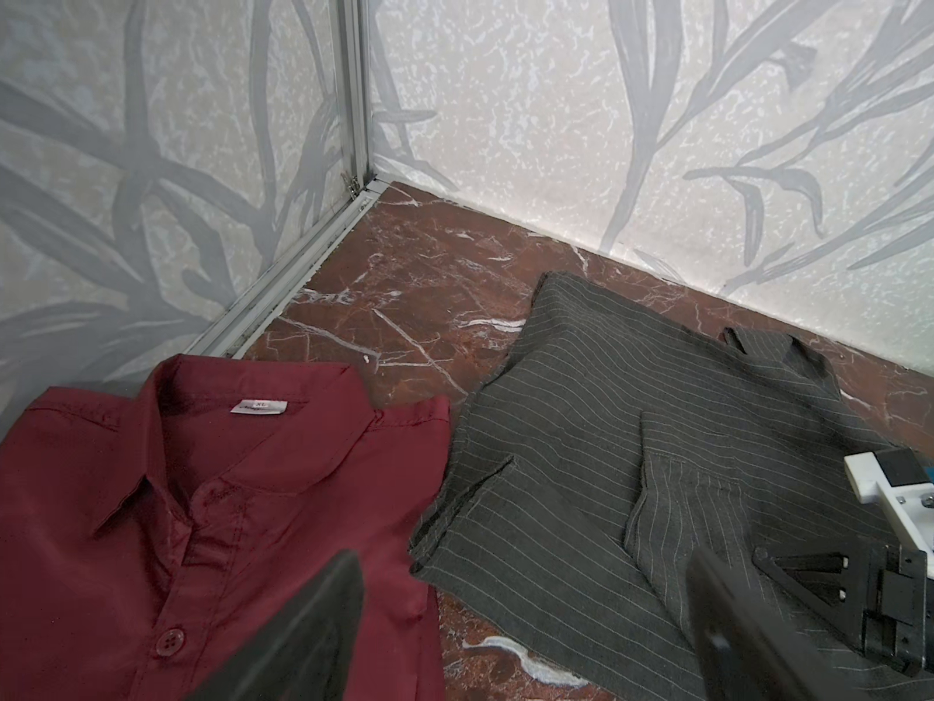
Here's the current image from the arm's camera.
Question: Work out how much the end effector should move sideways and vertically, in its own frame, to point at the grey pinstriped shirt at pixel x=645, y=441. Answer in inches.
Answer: Right 5.0 inches, down 6.8 inches.

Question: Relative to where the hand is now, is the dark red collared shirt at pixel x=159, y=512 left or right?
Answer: Left.

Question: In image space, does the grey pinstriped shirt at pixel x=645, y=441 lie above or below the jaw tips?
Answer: Above.

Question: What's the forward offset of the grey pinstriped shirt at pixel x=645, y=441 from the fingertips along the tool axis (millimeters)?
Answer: About 260 millimeters.

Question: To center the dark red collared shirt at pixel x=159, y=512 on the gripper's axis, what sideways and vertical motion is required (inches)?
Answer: Left 8.8 inches, down 4.1 inches.

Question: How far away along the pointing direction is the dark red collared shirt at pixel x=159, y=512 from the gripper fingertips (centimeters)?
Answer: About 11.5 centimeters.

